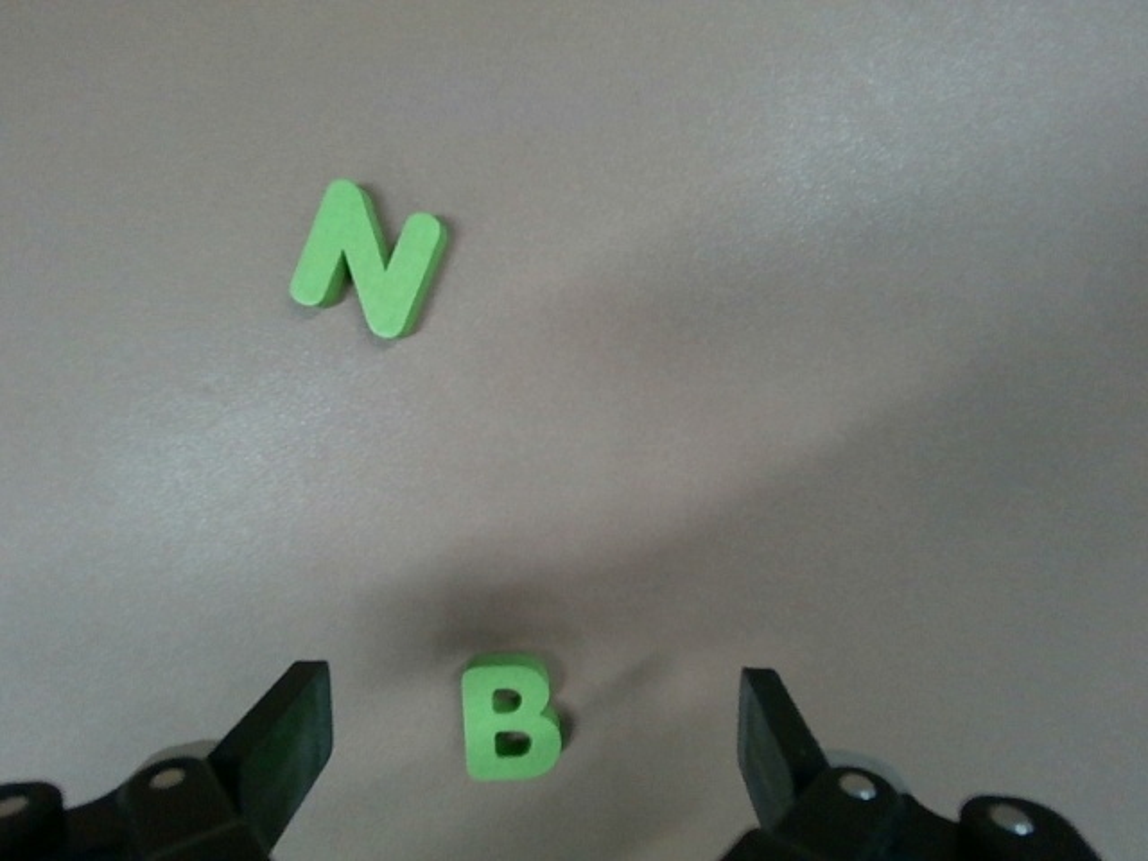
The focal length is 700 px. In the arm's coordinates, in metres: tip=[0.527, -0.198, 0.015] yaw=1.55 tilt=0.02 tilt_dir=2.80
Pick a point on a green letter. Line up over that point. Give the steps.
Green letter: pixel (512, 730)
Where the gripper would land: (538, 678)
Error right in the image ~ -0.008 m
Error up in the image ~ -0.014 m
Image right, in the arm's axes = (cos(yaw), sin(yaw)) = (cos(1.55), sin(1.55)) = (0.021, 1.000)
Image up, in the arm's axes = (-sin(yaw), cos(yaw)) = (-1.000, 0.021)
Move = error right * image right + error up * image up = -0.008 * (0.021, 1.000) + (-0.014) * (-1.000, 0.021) = (0.014, -0.008) m
New position = tip + move = (0.527, -0.198) + (0.014, -0.008) = (0.541, -0.206) m
Length of the move = sqrt(0.014**2 + (-0.008)**2) = 0.016 m
Lined up before moving (within 0.02 m)? 0.016 < 0.02, so yes
